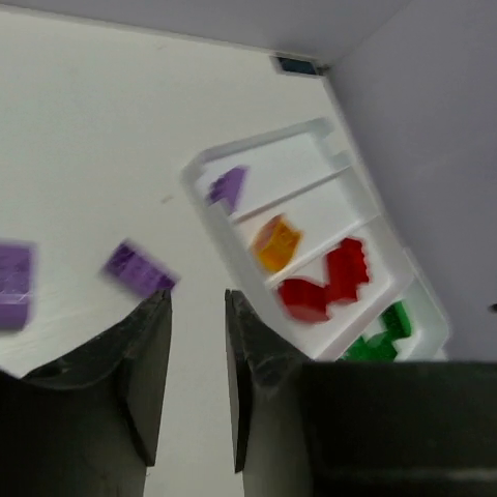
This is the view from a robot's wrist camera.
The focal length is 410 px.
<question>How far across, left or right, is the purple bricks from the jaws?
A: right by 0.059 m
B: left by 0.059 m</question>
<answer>B</answer>
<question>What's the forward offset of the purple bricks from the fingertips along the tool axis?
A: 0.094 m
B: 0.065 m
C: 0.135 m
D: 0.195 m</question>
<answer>C</answer>
